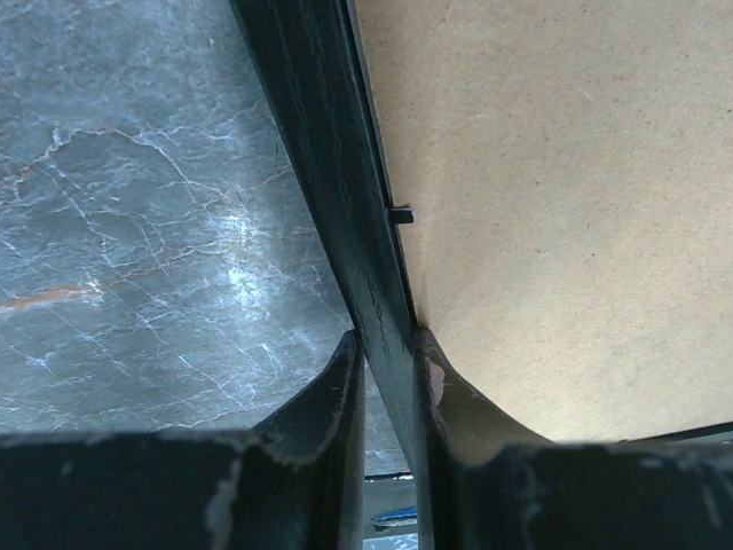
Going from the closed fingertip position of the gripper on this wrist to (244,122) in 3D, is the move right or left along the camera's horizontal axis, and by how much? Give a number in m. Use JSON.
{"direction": "left", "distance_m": 0.031}

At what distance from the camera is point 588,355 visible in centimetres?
17.6

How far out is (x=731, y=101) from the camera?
0.334 feet

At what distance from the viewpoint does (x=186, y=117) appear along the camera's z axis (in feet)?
0.32

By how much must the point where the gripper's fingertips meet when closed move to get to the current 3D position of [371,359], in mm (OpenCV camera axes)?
(-6, 7, 3)

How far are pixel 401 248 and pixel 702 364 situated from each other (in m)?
0.15

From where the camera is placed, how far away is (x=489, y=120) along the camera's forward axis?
0.10 metres

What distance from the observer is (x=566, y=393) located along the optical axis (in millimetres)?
197

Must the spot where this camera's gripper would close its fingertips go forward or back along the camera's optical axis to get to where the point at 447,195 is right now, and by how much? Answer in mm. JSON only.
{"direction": "back", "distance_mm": 34}

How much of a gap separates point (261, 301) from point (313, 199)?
0.05 meters

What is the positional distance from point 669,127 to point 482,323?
75mm

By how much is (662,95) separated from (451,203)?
5.0cm

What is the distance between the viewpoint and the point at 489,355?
0.17 meters

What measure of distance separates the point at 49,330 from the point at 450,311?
11.5 centimetres

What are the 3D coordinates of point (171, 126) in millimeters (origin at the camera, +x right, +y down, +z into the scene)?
(-38, -29, 99)

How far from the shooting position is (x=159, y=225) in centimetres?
11.8

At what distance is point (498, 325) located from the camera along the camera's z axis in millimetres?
156

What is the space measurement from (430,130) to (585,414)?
16.7cm

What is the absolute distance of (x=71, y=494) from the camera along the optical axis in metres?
0.03

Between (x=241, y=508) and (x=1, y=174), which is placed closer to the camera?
(x=241, y=508)

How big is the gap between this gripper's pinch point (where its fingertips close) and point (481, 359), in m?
0.04

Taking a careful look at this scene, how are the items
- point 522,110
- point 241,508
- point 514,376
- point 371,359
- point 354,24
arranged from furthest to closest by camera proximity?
point 514,376, point 371,359, point 522,110, point 354,24, point 241,508

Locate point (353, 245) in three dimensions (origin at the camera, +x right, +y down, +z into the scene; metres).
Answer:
(-0.003, -0.007, 0.114)

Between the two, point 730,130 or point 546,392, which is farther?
point 546,392

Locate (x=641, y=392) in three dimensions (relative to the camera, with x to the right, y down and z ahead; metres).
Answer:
(0.117, 0.050, 0.203)

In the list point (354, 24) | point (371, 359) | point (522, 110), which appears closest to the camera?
point (354, 24)

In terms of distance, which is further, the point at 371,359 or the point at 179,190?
the point at 371,359
